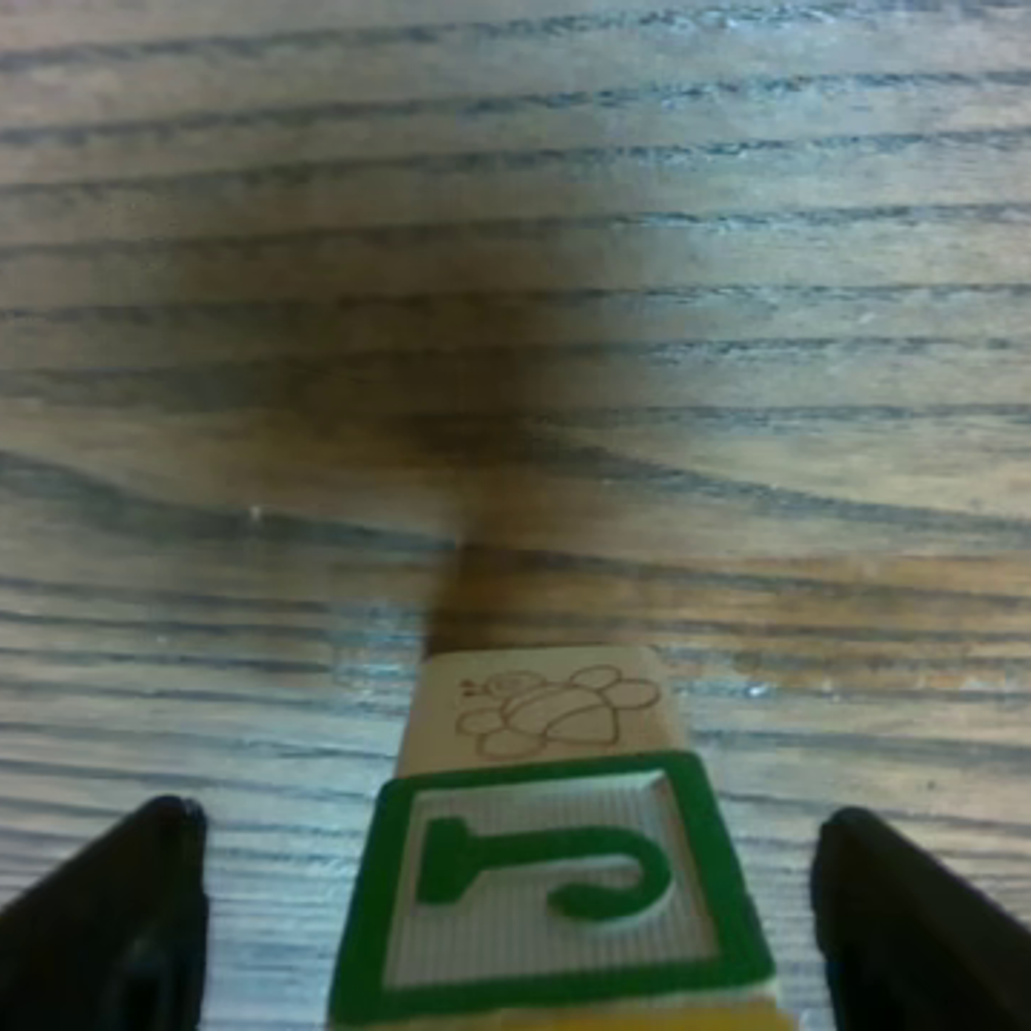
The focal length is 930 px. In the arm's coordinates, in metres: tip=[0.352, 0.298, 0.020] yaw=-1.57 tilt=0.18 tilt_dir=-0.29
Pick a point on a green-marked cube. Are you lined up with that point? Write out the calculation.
Green-marked cube: at (551, 877)
Where the gripper would land: (528, 734)
Error right in the image: about 0.000 m
Error up in the image: about 0.012 m (measured in the arm's xy plane; from this camera angle, the point appears below the landing spot)
Image right, in the arm's axes = (cos(yaw), sin(yaw)) = (cos(-1.57), sin(-1.57)) = (0.001, -1.000)
Image up, in the arm's axes = (-sin(yaw), cos(yaw)) = (1.000, 0.001)
Move = error right * image right + error up * image up = 0.000 * (0.001, -1.000) + 0.012 * (1.000, 0.001) = (0.012, 0.000) m
Goal = tip + move = (0.352, 0.298) + (0.012, 0.000) = (0.364, 0.298) m
Distance to move = sqrt(0.012^2 + 0.000^2) = 0.012 m
Lined up (within 0.02 m)? 0.012 < 0.02, so yes
